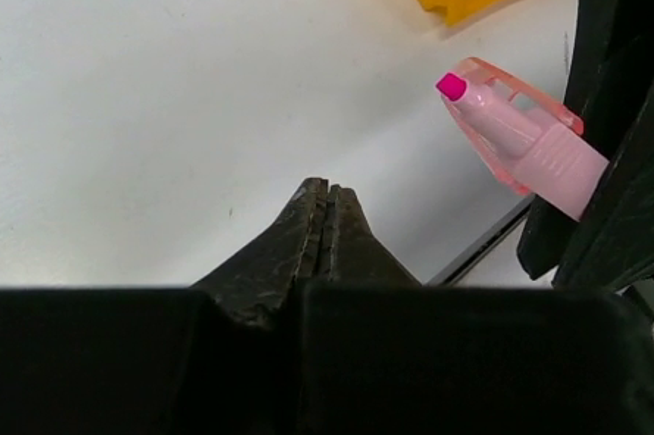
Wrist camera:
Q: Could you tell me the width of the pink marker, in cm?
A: approximately 2.4 centimetres
